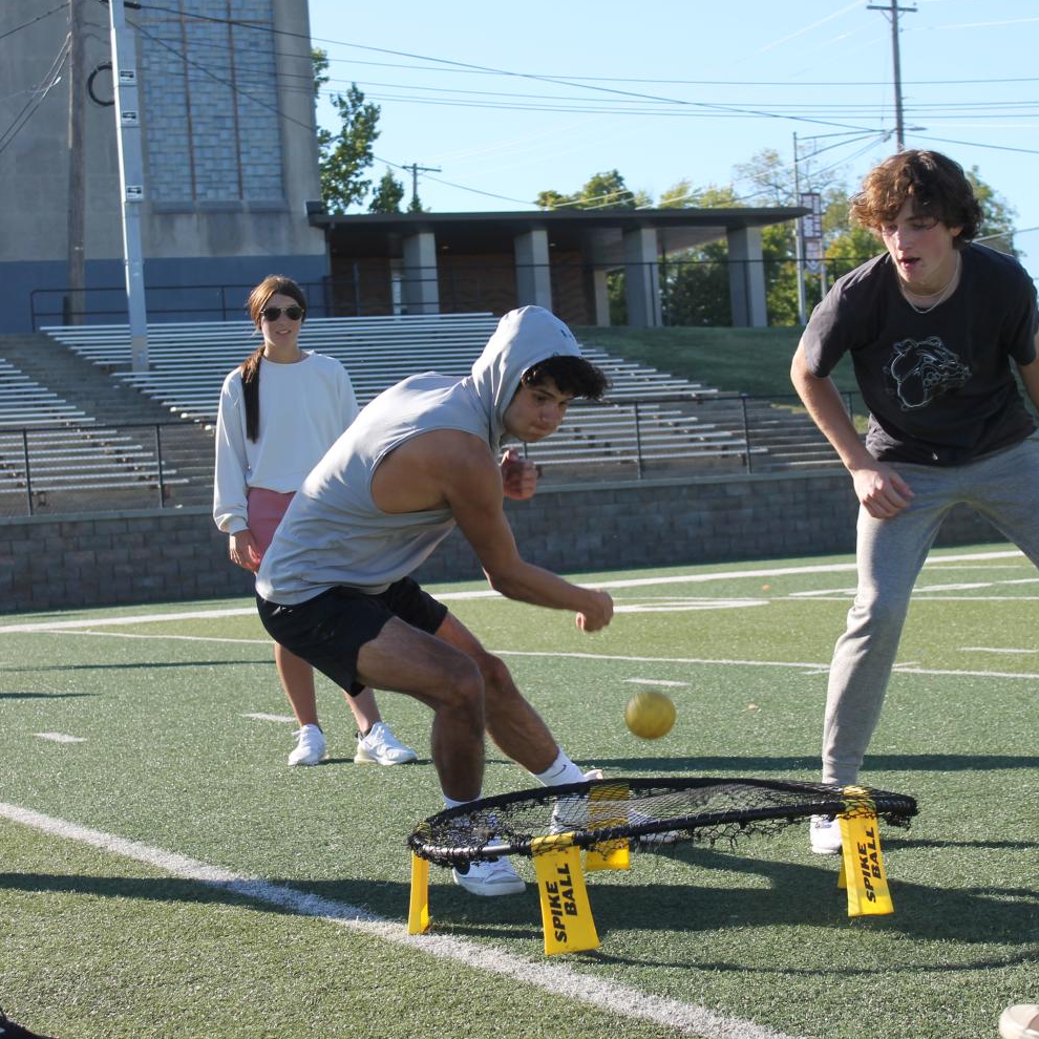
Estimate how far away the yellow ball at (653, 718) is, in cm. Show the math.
Edge pixels: (624, 715), (676, 715)
Physical span ~ 18.8 cm
Apparent span = 676 - 624 = 52 px
Focal length ~ 1670 px
Distance from the camera = focal length * physical span / apparent span = 1670 * 18.8 / 52 = 603.8 cm
